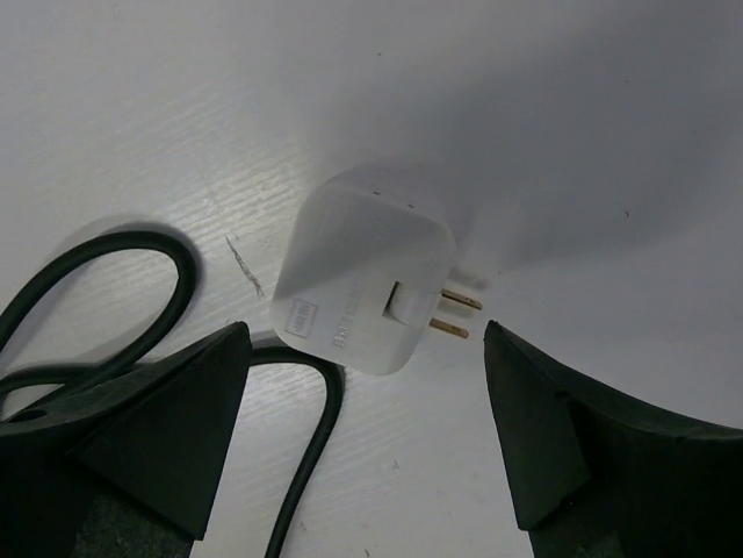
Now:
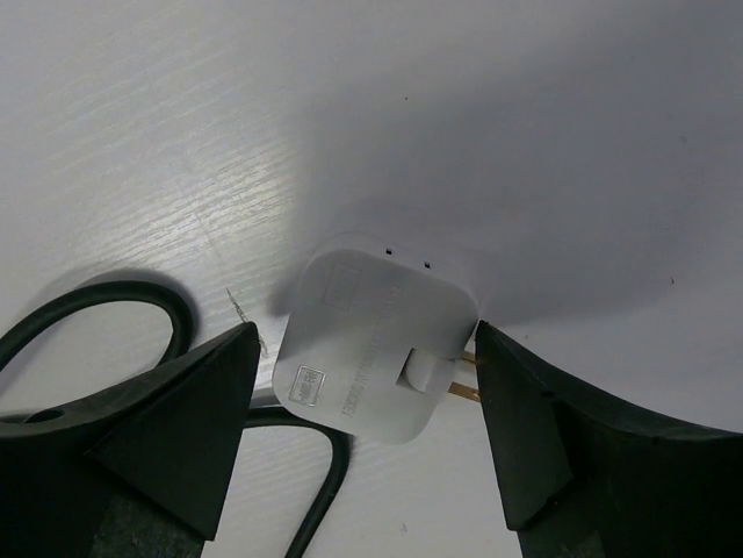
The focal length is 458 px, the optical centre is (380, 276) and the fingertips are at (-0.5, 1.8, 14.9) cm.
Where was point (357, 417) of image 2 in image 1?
[347, 349]
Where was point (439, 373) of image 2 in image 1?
[421, 306]
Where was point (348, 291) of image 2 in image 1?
[338, 227]
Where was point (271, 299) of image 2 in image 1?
[266, 242]
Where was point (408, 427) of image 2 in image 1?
[394, 358]
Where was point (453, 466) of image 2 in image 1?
[438, 400]
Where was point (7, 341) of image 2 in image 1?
[25, 294]
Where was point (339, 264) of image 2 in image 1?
[330, 203]
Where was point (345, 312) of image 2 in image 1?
[335, 247]
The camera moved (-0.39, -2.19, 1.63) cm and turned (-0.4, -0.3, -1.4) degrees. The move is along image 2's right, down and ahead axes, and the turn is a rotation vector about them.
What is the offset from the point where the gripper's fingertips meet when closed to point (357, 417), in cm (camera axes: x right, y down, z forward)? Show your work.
In image 1: (347, 349)
Lens distortion: small
With the camera's turn undone = (347, 349) rotated by (0.4, 0.3, 1.4) degrees = (348, 345)
Shift in y = 345 - 417 = -72 px
Pixels from centre = 345 - 276 = 69 px
Depth = (focal length · move down - pixels from centre · move ahead) / shift = (458 · (-2.19) - 69 · 1.63) / (-72) = (-1003.02 - 112.47) / (-72) = -1115.49 / (-72) = 15.5 cm
Right of the camera = (x - centre x) · depth / focal length = (357 - 380) · 15.5 / 458 = -0.8 cm
Down from the camera = (y - centre y) · depth / focal length = (417 - 276) · 15.5 / 458 = 4.8 cm
Offset = (right, down, depth) - fingertips = (-0.8, 4.8, 15.5) - (-0.5, 1.8, 14.9) = (-0.3, 3.0, 0.6) cm
If I closed now, would that point be between the fingertips? no
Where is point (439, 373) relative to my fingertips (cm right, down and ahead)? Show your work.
In image 1: (421, 306)
Lens distortion: small
With the camera's turn undone = (421, 306) rotated by (0.4, 0.3, 1.4) degrees = (423, 304)
Shift in y = 304 - 373 = -69 px
Pixels from centre = 304 - 276 = 28 px
Depth = (focal length · move down - pixels from centre · move ahead) / shift = (458 · (-2.19) - 28 · 1.63) / (-69) = (-1003.02 - 45.64) / (-69) = -1048.66 / (-69) = 15.2 cm
Right of the camera = (x - centre x) · depth / focal length = (439 - 380) · 15.2 / 458 = 2.0 cm
Down from the camera = (y - centre y) · depth / focal length = (373 - 276) · 15.2 / 458 = 3.2 cm
Offset = (right, down, depth) - fingertips = (2.0, 3.2, 15.2) - (-0.5, 1.8, 14.9) = (2.5, 1.4, 0.3) cm
If I closed now, would that point be between the fingertips? maybe
